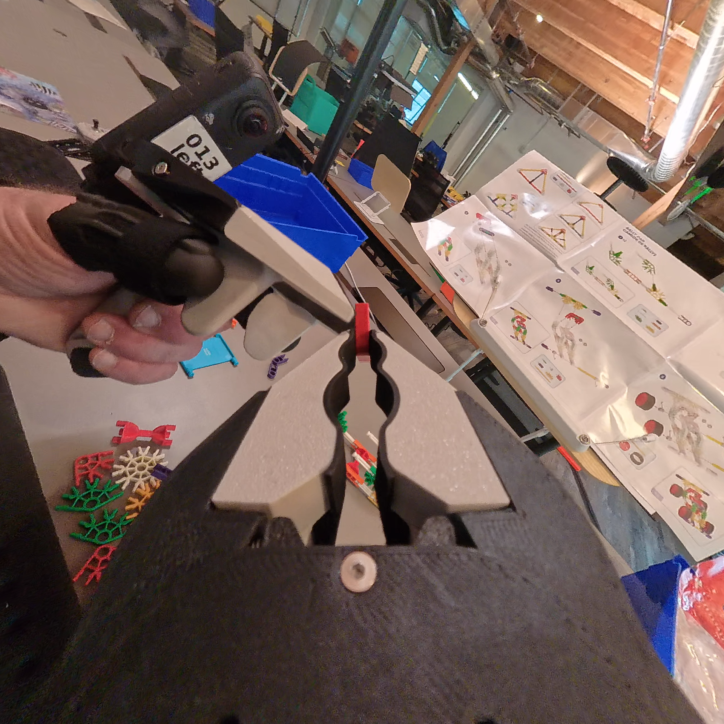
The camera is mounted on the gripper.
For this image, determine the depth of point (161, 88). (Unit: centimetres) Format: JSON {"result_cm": 109.1}
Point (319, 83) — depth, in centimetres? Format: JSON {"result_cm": 379.3}
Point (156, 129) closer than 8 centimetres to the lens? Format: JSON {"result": false}
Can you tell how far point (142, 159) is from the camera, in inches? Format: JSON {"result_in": 5.2}
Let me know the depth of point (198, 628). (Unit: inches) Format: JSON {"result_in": 1.7}
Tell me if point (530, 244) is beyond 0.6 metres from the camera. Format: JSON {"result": false}
